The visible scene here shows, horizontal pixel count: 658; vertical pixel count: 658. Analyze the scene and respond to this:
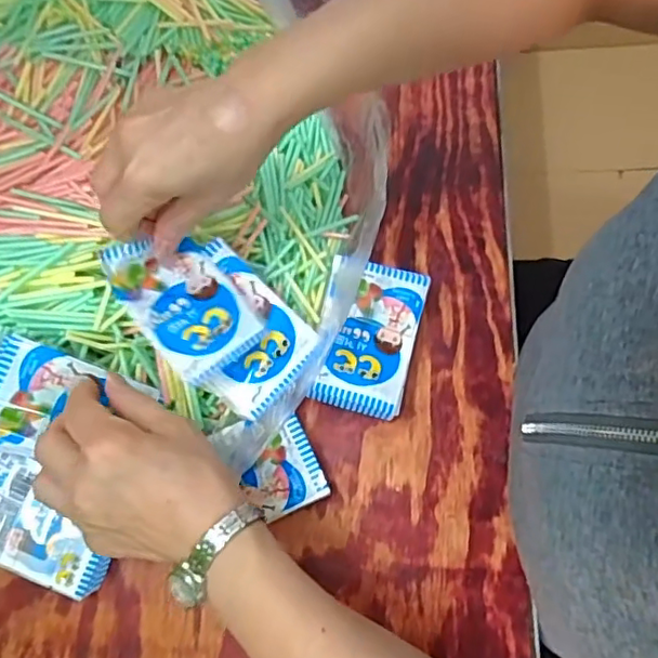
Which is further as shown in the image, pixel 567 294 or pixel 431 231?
pixel 431 231

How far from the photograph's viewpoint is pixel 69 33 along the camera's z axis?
46.1 cm

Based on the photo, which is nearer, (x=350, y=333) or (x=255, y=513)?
(x=255, y=513)

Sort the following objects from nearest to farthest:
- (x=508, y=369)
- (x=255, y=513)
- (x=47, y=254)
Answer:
(x=255, y=513), (x=47, y=254), (x=508, y=369)

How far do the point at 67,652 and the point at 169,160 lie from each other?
1.088ft

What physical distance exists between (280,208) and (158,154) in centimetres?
13.3

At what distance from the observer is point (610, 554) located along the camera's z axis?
22.7 cm

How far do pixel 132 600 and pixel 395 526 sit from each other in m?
0.188

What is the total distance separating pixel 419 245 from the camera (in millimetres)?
495

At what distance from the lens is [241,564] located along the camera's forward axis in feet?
1.038

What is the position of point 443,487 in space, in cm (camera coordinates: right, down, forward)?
(8.2, 11.4, 45.1)

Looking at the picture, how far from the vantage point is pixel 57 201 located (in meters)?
0.443

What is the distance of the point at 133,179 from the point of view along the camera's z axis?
35.3cm

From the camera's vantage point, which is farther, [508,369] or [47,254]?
[508,369]

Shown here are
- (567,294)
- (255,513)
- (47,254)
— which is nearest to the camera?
(567,294)

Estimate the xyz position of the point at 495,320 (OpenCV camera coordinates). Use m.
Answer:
(0.127, -0.006, 0.482)

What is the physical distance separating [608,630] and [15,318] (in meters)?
0.376

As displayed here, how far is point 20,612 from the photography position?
16.93 inches

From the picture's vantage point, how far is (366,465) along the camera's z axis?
455 mm

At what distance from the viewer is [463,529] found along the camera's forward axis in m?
0.444

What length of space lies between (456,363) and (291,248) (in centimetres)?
14.9

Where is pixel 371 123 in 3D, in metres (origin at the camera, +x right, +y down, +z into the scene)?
(0.029, -0.140, 0.430)

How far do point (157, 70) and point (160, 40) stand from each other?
0.026m
